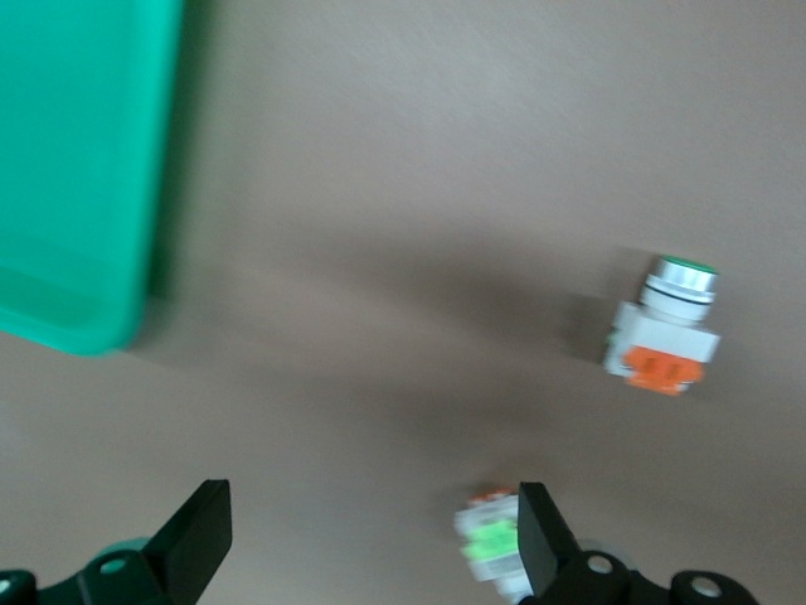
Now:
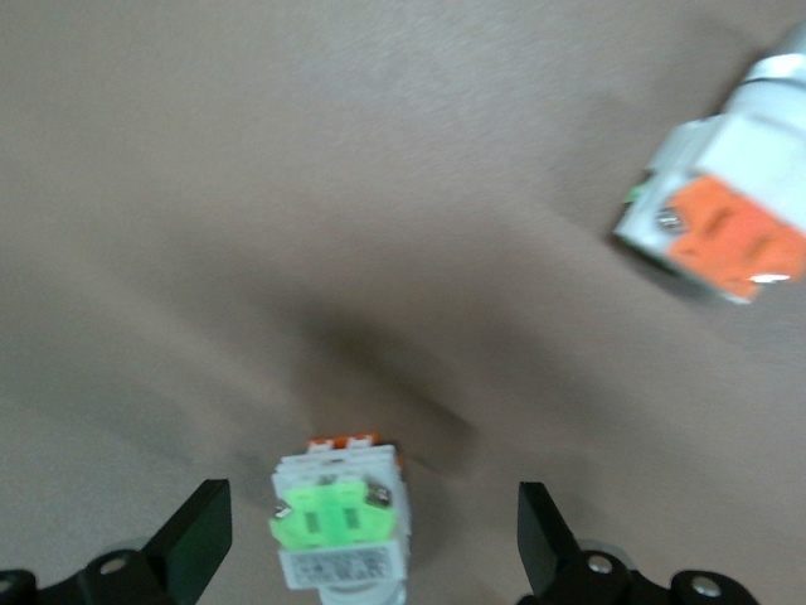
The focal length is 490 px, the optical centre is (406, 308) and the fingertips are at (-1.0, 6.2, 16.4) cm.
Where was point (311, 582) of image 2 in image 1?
[496, 575]
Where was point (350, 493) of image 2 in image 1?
[503, 525]
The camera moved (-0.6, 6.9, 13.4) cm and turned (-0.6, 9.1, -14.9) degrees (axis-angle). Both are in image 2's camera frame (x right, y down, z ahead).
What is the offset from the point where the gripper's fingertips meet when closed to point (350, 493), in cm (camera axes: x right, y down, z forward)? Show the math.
Match in image 1: (503, 525)
Lens distortion: small, but there's too little parallax to triangulate reliably
Depth ~ 14.4 cm
Right of the camera = (x - centre x) * depth / focal length = (350 - 406) * 14.4 / 490 = -1.6 cm
Down from the camera = (y - centre y) * depth / focal length = (493 - 308) * 14.4 / 490 = 5.4 cm
From the fingertips = (right, down, depth) - fingertips = (-1.6, 5.4, 14.4) - (-1.0, 6.2, 16.4) = (-0.6, -0.8, -2.0) cm
Between the fingers? yes
